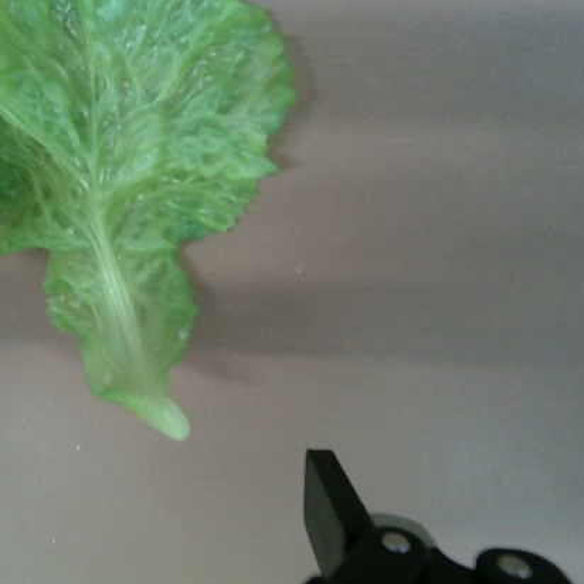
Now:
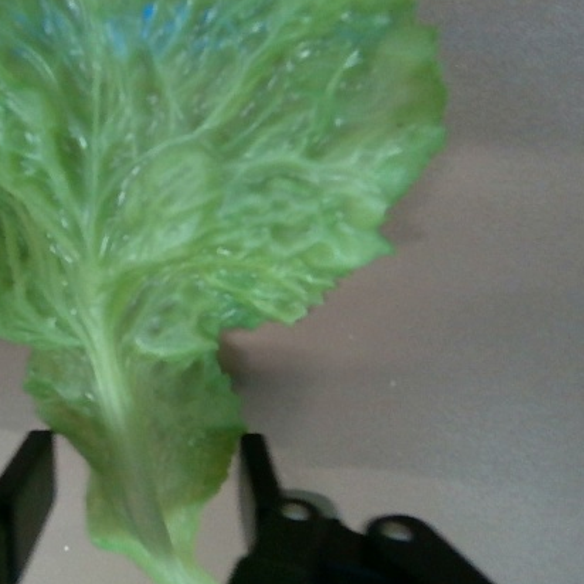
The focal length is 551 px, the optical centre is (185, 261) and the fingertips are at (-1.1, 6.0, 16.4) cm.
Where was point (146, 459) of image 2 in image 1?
[134, 328]
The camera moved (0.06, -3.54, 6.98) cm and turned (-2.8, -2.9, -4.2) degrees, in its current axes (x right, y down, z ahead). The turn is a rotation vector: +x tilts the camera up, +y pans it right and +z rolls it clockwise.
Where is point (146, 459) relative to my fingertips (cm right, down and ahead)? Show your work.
In image 1: (134, 328)
Lens distortion: small
Corrected for the turn = (134, 328) rotated by (2.8, 2.9, 4.2) degrees = (158, 298)
Disparity in y = 298 - 459 = -161 px
Pixels from centre = 298 - 261 = 37 px
Depth = (focal length · move down - pixels from centre · move ahead) / disparity = (551 · (-3.54) - 37 · 6.98) / (-161) = (-1950.54 - 258.26) / (-161) = -2208.8 / (-161) = 13.7 cm
Right of the camera = (x - centre x) · depth / focal length = (146 - 185) · 13.7 / 551 = -1.0 cm
Down from the camera = (y - centre y) · depth / focal length = (459 - 261) · 13.7 / 551 = 4.9 cm
From the fingertips = (right, down, depth) - fingertips = (-1.0, 4.9, 13.7) - (-1.1, 6.0, 16.4) = (0.1, -1.1, -2.7) cm
Between the fingers? maybe
